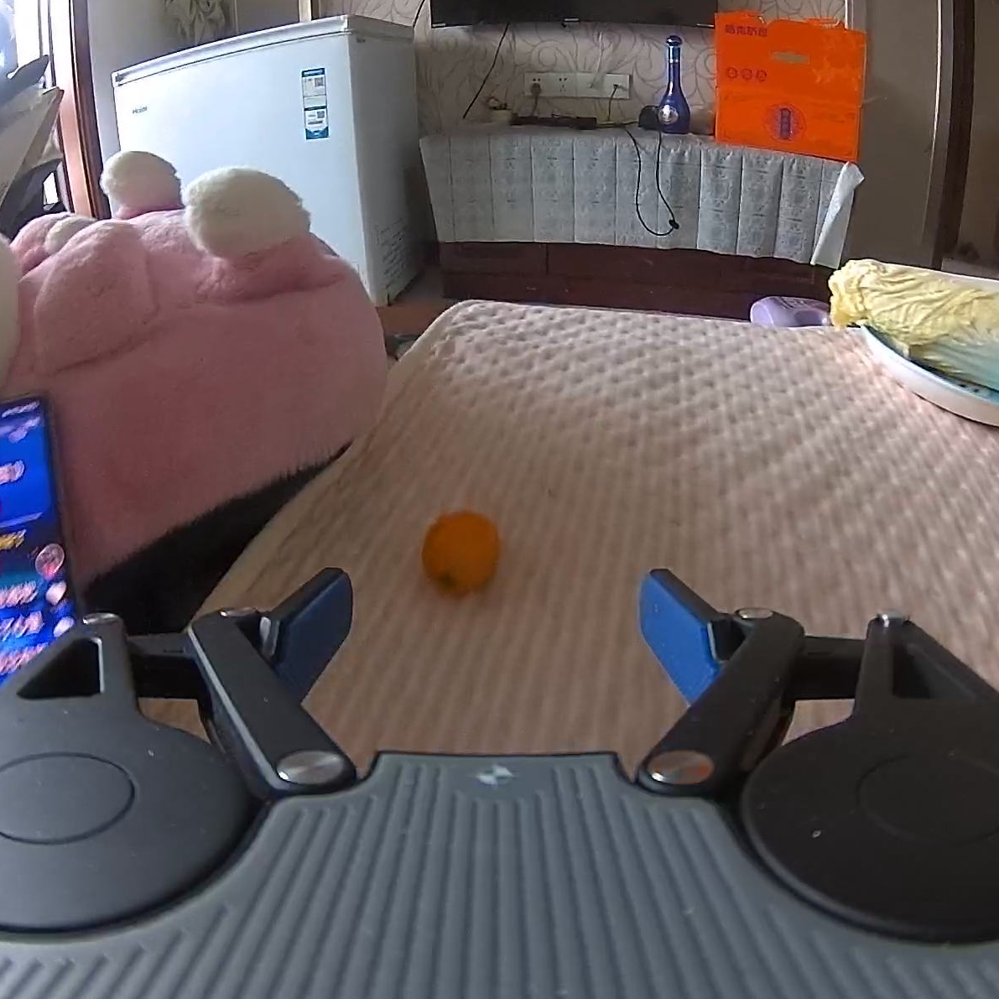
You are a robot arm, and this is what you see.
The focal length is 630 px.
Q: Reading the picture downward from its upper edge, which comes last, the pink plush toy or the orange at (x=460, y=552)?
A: The orange
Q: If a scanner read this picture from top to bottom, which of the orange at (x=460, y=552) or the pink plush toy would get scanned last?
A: The orange
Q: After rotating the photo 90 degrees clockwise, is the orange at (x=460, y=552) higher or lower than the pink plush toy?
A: Lower
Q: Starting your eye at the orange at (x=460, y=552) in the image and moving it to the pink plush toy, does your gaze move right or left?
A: Left
